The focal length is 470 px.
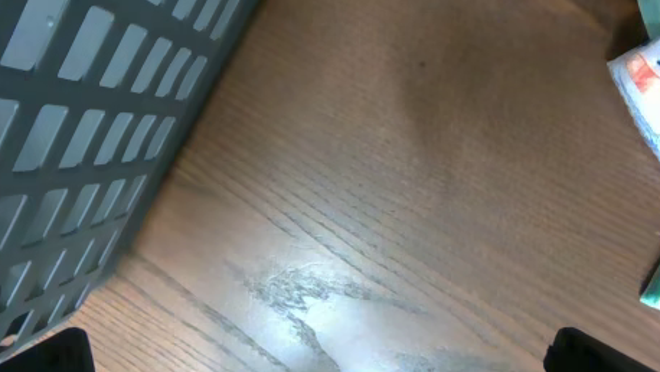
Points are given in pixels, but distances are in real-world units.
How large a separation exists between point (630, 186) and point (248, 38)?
23.2 cm

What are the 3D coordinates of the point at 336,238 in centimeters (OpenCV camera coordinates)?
(0.4, 3.2, 28.2)

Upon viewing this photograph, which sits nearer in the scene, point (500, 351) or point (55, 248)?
point (55, 248)

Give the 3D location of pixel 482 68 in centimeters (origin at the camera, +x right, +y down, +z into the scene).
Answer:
(8.5, -6.6, 26.5)

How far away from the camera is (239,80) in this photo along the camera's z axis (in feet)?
0.95

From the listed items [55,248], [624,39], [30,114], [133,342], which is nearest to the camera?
[30,114]

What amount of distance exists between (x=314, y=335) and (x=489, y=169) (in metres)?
0.14

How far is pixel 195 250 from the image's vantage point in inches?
11.75

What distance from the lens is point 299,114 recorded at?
283 mm

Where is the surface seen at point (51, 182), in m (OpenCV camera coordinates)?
(-0.106, -0.001, 0.173)

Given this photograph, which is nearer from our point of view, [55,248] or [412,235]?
[55,248]

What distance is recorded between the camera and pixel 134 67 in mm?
184

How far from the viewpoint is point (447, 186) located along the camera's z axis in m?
0.27

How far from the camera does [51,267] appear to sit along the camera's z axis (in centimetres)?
21.2

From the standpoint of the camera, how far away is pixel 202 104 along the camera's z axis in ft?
0.96

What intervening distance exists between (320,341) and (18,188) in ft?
0.62

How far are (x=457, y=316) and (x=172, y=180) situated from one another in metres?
0.19

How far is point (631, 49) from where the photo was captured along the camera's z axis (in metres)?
0.23

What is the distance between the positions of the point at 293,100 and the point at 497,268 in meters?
0.15

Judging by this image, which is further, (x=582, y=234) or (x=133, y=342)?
(x=133, y=342)

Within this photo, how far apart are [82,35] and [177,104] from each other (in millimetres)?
83

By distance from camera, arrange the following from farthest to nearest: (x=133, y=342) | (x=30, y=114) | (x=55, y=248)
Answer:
(x=133, y=342)
(x=55, y=248)
(x=30, y=114)

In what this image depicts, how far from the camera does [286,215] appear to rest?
28.7 cm
